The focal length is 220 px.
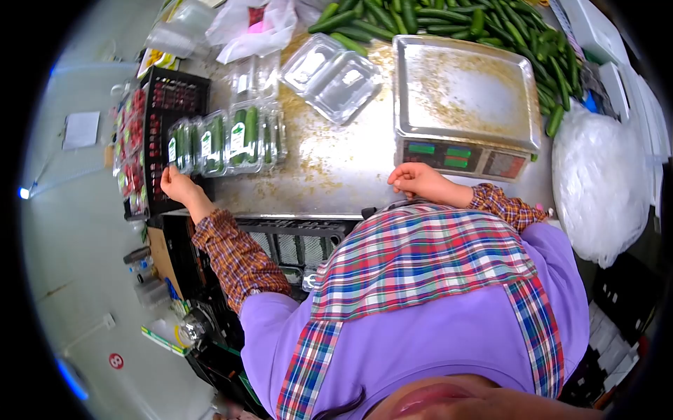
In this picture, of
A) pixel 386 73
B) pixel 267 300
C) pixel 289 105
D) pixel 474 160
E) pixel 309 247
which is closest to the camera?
pixel 267 300

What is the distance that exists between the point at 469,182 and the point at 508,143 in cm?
14.4

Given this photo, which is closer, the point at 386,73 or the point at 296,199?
the point at 386,73

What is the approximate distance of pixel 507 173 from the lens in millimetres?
403

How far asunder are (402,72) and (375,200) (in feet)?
1.011

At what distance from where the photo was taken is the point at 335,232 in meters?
0.483

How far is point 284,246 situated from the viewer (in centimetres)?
78.7

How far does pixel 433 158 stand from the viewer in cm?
43.6

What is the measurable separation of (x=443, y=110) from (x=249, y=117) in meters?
0.418

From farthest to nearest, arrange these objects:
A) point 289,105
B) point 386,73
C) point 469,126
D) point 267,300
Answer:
1. point 289,105
2. point 386,73
3. point 469,126
4. point 267,300

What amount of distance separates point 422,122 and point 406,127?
3.4cm

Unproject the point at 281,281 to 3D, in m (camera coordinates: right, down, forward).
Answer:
(-0.124, 0.128, 0.373)

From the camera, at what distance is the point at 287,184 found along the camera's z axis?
1.902 ft

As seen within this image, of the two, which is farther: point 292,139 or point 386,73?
point 292,139

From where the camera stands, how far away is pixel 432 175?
35.4cm

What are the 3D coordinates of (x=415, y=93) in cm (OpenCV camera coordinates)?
(13.3, -23.9, 36.7)

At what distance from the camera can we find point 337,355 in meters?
0.174

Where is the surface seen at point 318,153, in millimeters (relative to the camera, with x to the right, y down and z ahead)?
(-77, -154, 542)

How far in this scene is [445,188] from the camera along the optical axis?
344 mm

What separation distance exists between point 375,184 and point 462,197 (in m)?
0.235

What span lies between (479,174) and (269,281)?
0.500 metres

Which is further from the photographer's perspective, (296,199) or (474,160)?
(296,199)

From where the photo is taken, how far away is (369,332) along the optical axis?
180 mm
